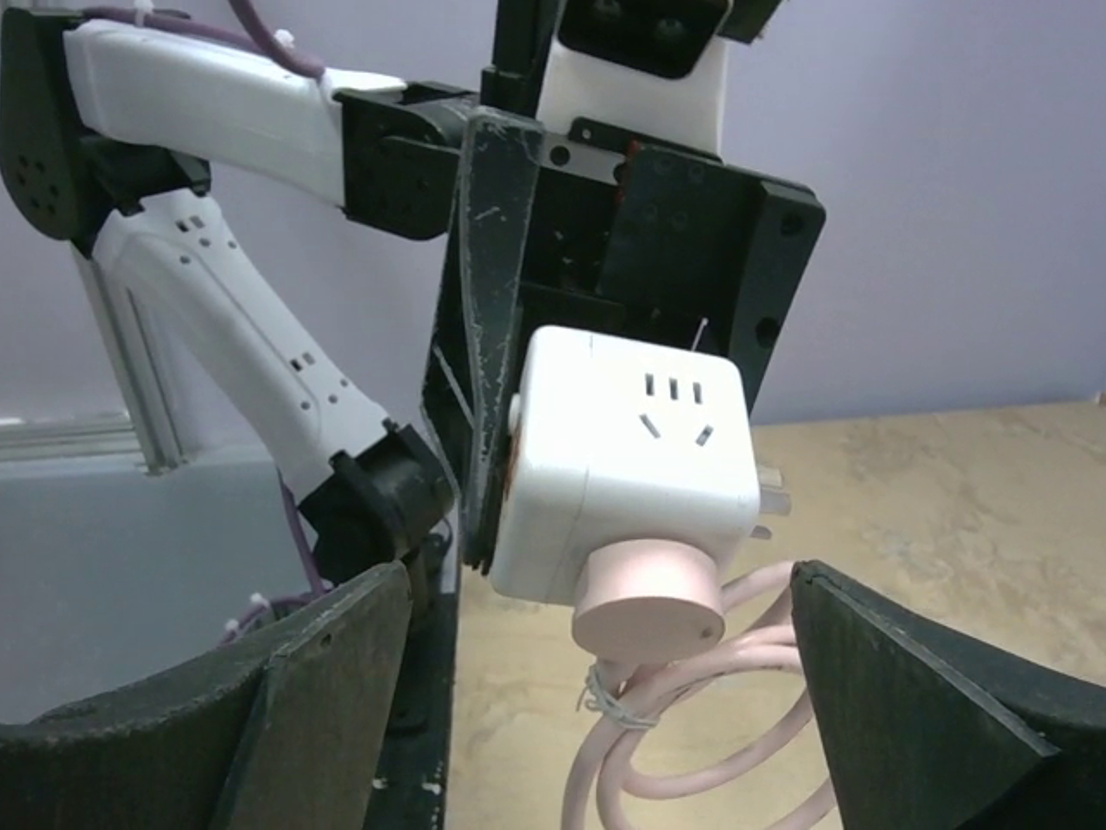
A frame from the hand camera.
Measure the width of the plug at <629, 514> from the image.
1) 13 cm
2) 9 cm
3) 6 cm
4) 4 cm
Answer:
3
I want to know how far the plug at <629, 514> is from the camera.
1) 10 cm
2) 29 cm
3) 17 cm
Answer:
3
